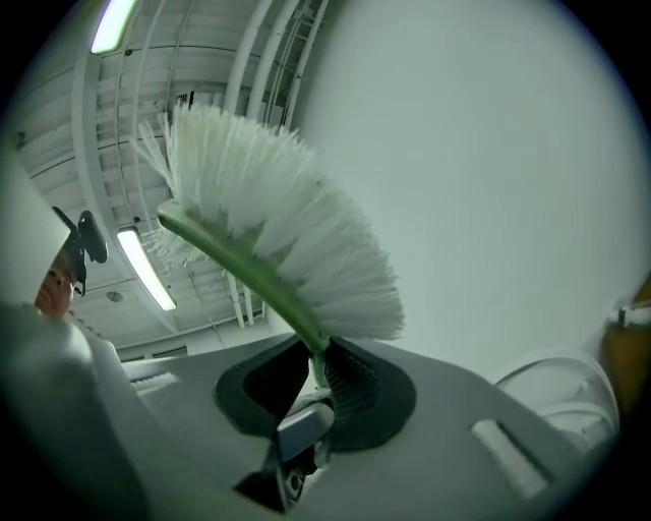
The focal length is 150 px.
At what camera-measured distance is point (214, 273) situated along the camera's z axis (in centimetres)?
166.7

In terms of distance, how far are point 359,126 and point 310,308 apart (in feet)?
2.58

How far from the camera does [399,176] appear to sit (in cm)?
49.8

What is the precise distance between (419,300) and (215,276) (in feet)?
6.89

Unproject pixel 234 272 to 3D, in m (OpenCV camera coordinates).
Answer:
(-0.047, 0.008, 0.074)

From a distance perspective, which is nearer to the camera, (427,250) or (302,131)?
(427,250)

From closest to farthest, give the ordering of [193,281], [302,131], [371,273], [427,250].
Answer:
[371,273] < [427,250] < [302,131] < [193,281]

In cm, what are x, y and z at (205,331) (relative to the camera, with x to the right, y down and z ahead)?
(-197.8, 125.6, 206.1)

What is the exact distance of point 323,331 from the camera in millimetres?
96

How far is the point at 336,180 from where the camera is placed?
29.32 inches

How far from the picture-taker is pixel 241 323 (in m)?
2.22

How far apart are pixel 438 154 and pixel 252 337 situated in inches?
118.11

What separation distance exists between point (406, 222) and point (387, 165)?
23.5 cm

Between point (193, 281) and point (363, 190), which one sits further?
point (193, 281)

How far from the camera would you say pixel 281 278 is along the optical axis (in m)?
0.09

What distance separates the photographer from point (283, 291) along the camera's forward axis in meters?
0.08

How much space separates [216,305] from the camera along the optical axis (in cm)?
199.2

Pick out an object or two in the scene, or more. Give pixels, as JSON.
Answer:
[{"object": "bristles", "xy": [275, 233]}]
